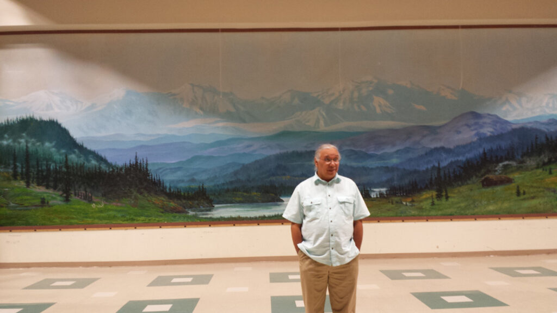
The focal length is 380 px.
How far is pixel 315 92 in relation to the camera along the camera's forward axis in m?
5.96

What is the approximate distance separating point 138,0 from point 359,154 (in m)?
4.09

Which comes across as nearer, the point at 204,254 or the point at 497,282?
the point at 497,282

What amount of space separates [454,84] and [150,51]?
4845mm

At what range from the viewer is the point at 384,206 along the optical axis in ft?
19.2

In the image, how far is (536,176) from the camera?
19.6 feet

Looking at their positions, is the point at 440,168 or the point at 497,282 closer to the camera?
the point at 497,282

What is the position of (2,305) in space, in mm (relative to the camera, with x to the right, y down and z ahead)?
(-2872, 1551, 3912)

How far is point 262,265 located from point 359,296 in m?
1.82

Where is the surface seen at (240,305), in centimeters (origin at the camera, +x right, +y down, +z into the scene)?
(-38, 151, 381)

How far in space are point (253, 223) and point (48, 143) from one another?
3.40 m

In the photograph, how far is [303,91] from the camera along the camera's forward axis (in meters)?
5.96

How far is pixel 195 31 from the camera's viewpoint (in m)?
5.93

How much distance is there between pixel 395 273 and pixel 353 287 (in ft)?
9.61

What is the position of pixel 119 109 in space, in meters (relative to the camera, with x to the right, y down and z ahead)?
(-2.49, -0.74, 5.90)

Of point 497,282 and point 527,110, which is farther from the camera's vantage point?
point 527,110

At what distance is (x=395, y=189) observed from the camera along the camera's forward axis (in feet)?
19.3

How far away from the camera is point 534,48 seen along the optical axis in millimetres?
6074

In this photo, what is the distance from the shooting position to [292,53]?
5.97 m

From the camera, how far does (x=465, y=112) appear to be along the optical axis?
6.00m

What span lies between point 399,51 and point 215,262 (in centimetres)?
438
